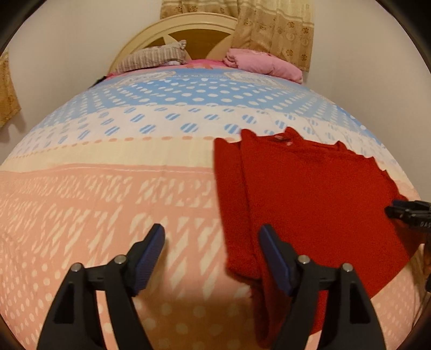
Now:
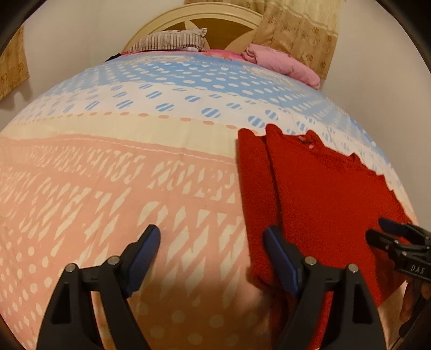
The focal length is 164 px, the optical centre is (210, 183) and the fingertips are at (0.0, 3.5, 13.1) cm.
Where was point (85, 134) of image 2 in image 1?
[81, 163]
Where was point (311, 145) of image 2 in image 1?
[289, 142]
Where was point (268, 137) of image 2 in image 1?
[243, 142]
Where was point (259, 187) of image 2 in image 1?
[232, 190]
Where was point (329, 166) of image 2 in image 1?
[308, 160]
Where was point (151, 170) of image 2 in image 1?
[138, 188]
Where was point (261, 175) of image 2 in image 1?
[235, 179]
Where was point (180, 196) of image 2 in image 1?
[163, 207]
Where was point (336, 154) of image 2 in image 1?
[316, 146]
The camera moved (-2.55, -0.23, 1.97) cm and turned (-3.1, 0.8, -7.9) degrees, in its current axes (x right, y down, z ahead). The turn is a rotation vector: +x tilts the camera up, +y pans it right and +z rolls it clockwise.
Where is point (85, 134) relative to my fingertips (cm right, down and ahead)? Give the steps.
Match in image 1: (81, 163)
Lens distortion: too large to triangulate
Estimated depth ≈ 17.1 cm
Right of the camera ≈ -17.2 cm
Down from the camera ≈ -6.8 cm
From the fingertips = (right, down, depth) − fingertips = (-17.2, -6.8, 17.1) − (0.0, 3.5, 13.1) = (-17.2, -10.3, 4.0) cm
Between the fingers? no
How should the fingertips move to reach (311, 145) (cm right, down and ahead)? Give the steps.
Match in image 1: (289, 142)
Lens distortion: too large to triangulate
Estimated depth ≈ 22.0 cm
Right of the camera ≈ 16.0 cm
Down from the camera ≈ -6.0 cm
From the fingertips = (right, down, depth) − fingertips = (16.0, -6.0, 22.0) − (0.0, 3.5, 13.1) = (16.0, -9.5, 8.9) cm
Between the fingers? no
